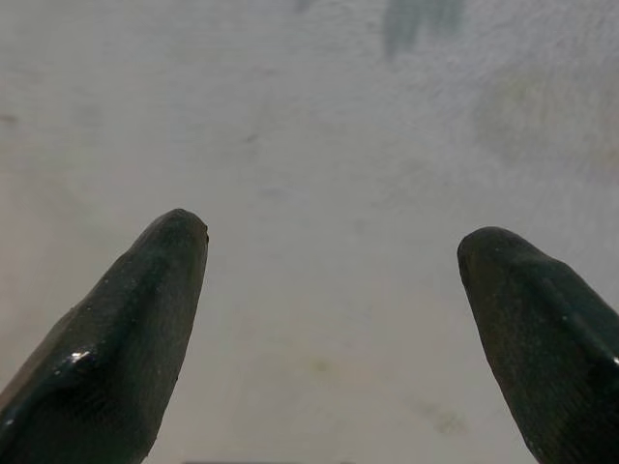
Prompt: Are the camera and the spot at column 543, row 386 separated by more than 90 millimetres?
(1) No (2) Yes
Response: 1

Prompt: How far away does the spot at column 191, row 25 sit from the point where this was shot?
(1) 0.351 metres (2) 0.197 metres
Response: 2

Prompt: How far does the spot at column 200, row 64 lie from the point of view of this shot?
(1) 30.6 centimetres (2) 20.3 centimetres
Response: 2

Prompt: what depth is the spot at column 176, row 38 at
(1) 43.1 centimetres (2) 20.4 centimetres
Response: 2

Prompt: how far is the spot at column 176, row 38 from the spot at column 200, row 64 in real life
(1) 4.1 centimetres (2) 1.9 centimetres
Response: 2

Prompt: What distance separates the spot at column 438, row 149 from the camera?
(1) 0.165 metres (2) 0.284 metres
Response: 1

